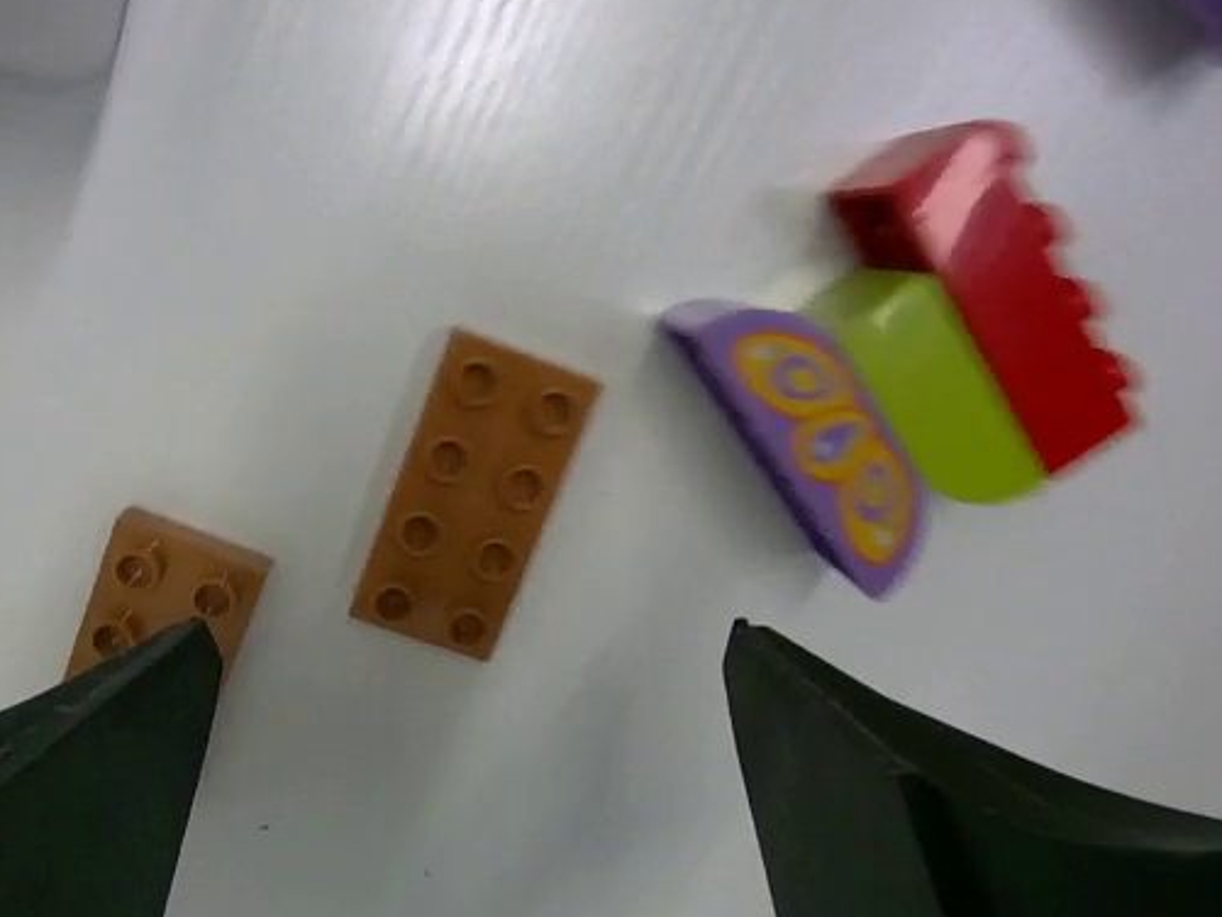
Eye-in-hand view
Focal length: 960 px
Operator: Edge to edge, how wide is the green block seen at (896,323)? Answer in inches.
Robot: About 0.8 in, judging by the image.
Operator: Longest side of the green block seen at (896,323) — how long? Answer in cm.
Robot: Around 5.0 cm, longest side.
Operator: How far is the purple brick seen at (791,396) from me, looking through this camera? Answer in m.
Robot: It's roughly 0.166 m from the lens.
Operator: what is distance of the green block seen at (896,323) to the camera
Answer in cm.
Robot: Depth: 16.4 cm.
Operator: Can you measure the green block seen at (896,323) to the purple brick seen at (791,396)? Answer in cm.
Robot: Roughly 2.2 cm in a straight line.
